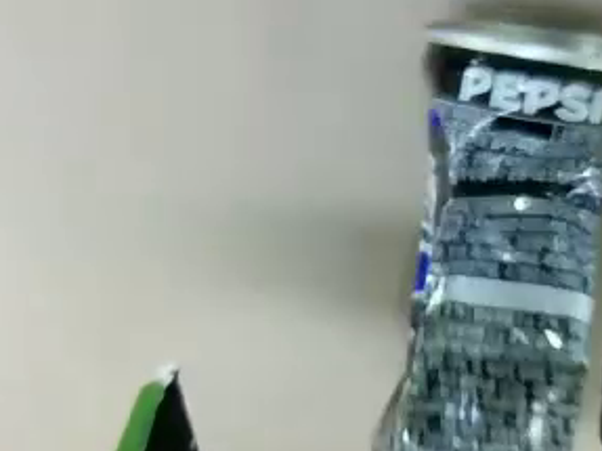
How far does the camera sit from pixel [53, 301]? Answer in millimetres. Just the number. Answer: 251
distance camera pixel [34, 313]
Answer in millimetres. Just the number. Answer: 257
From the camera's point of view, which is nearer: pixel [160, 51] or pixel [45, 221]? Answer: pixel [160, 51]
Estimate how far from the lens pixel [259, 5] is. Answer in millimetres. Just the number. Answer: 196
